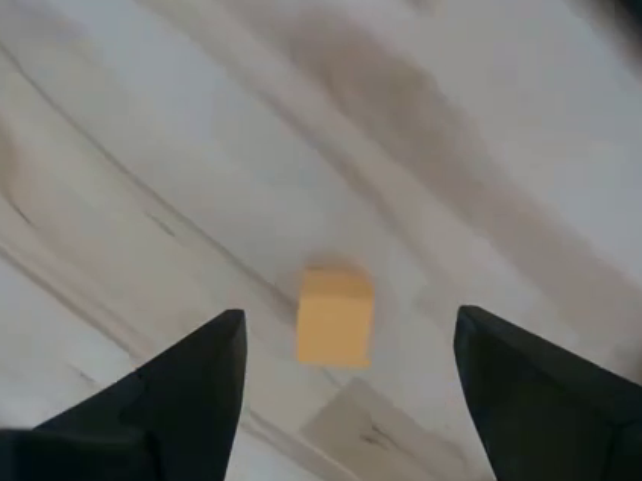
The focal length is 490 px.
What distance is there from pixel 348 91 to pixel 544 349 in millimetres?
144

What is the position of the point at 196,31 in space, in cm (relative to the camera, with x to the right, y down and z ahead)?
(-5.0, -8.3, 19.5)

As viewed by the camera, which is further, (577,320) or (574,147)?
(577,320)

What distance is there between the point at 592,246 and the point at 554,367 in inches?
6.54

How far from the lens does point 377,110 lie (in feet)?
0.667

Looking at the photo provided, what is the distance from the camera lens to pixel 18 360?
235mm

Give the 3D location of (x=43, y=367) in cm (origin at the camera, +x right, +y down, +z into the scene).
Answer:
(-13.7, 6.3, 23.6)

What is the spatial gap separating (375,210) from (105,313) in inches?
5.29

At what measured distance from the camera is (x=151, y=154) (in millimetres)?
208

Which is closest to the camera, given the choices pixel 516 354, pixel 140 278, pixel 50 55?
pixel 516 354

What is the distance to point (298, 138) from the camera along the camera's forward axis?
206 millimetres

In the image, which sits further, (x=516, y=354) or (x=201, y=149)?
(x=201, y=149)

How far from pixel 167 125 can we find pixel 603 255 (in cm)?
19.7

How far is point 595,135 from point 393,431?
0.534 ft

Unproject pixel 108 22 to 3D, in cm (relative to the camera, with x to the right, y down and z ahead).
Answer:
(-8.5, -8.7, 19.3)

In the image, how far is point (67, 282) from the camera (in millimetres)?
224

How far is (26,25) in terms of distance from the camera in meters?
0.193

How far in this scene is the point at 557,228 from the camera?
0.217 m

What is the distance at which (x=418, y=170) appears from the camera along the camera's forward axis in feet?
0.689

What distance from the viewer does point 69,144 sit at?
0.207 meters

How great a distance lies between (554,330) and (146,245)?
0.190 metres

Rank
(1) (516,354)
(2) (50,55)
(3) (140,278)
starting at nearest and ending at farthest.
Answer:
(1) (516,354)
(2) (50,55)
(3) (140,278)

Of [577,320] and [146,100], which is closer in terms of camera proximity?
[146,100]
